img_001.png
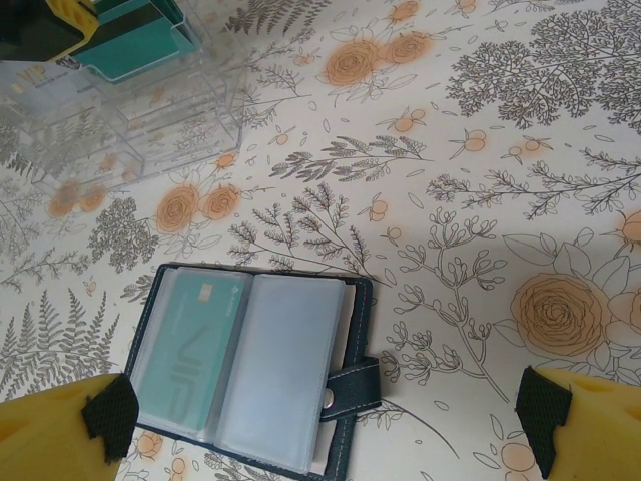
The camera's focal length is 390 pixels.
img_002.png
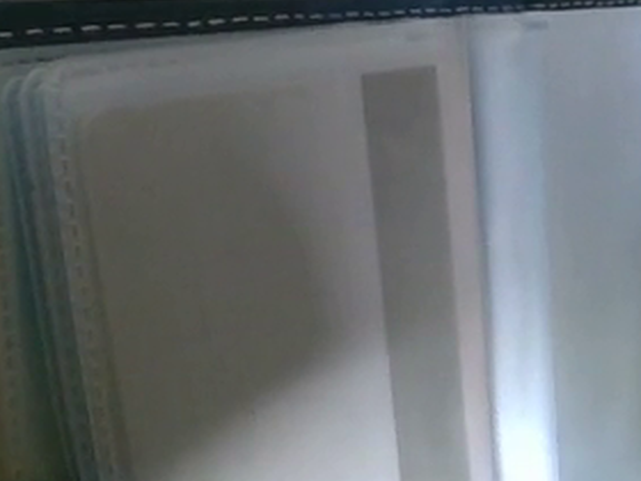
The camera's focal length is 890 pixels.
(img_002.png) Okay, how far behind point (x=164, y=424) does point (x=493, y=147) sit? 1.0in
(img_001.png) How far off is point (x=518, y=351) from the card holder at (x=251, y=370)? 5.3in
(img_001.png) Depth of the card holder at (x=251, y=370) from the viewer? 8.3in
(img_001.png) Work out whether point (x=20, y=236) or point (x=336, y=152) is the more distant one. point (x=20, y=236)
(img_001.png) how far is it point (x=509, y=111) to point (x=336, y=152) 4.2in
